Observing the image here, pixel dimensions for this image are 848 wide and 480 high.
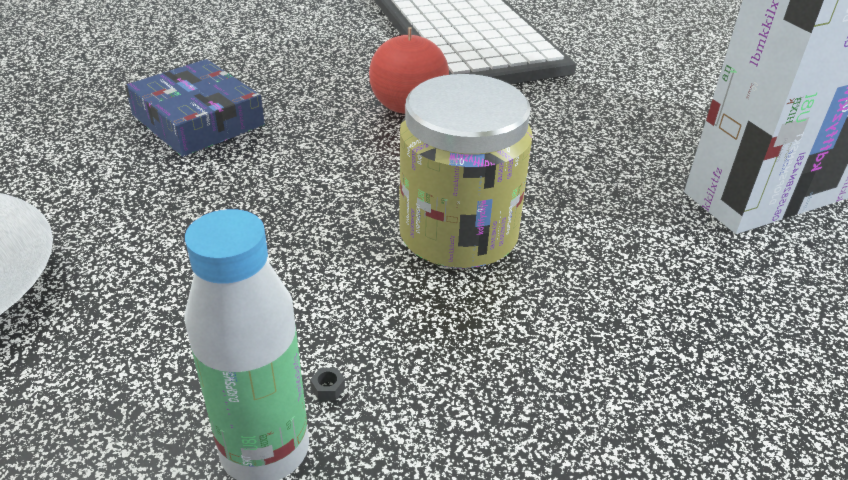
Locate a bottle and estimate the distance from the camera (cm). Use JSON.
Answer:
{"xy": [245, 348], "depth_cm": 29.6}

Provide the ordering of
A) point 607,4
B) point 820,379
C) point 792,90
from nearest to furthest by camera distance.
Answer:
point 820,379 → point 792,90 → point 607,4

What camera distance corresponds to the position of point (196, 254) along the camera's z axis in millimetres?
276

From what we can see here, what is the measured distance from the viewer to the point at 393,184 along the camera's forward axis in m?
0.55

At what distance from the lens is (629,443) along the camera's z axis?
379 mm

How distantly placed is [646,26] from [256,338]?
0.64 meters

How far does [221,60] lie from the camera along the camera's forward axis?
0.70 metres

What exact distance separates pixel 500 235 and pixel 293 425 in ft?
0.61

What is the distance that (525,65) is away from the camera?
68.1 cm

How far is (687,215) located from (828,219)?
10.2cm

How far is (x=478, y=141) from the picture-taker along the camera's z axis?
0.42 m

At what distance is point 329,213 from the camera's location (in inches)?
20.58

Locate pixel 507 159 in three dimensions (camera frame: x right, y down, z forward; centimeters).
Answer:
(4.9, -4.7, 42.9)

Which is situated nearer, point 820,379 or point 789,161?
point 820,379

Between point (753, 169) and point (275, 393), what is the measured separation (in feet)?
1.13

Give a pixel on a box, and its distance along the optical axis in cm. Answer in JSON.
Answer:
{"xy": [195, 106], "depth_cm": 57.7}

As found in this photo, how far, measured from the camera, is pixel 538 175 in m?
0.57

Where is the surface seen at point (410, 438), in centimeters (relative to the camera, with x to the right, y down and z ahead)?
(-0.7, 10.2, 37.8)

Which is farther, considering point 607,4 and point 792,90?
point 607,4
